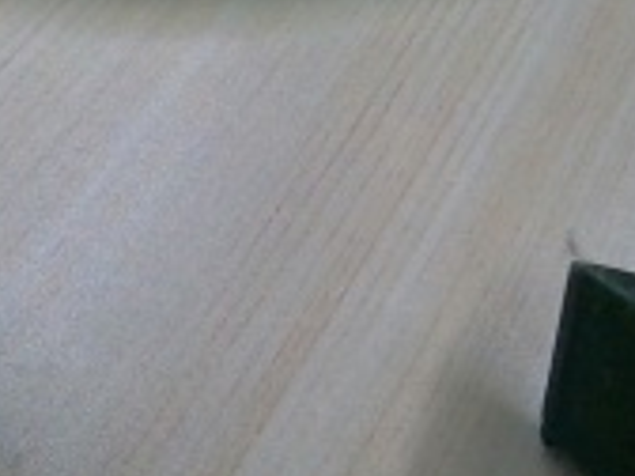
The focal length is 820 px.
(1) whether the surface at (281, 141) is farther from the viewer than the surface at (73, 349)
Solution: yes
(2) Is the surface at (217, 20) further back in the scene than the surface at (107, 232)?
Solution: yes
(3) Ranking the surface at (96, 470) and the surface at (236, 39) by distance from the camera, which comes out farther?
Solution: the surface at (236, 39)
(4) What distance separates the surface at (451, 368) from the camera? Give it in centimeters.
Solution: around 11.1 centimetres
